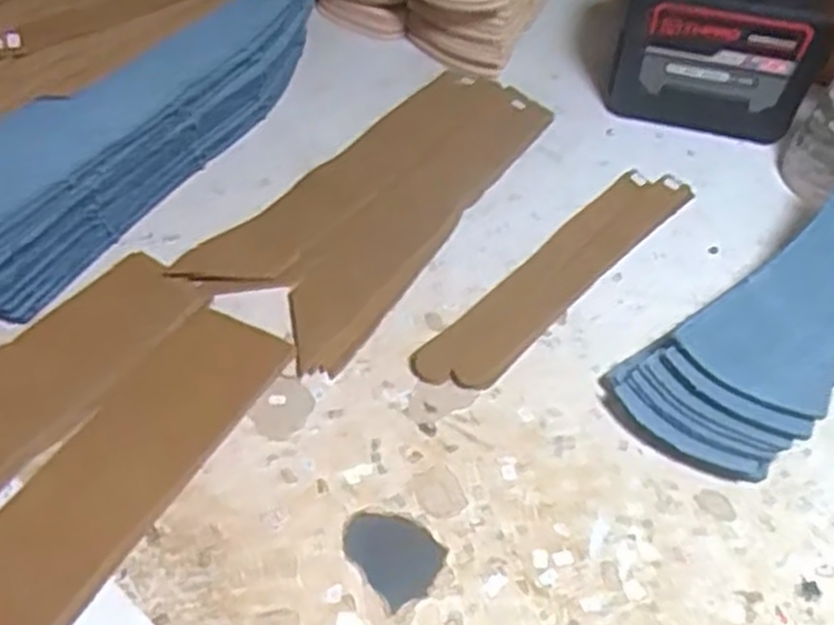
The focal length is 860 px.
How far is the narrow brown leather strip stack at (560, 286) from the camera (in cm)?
46.0
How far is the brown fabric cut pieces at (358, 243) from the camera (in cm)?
49.5
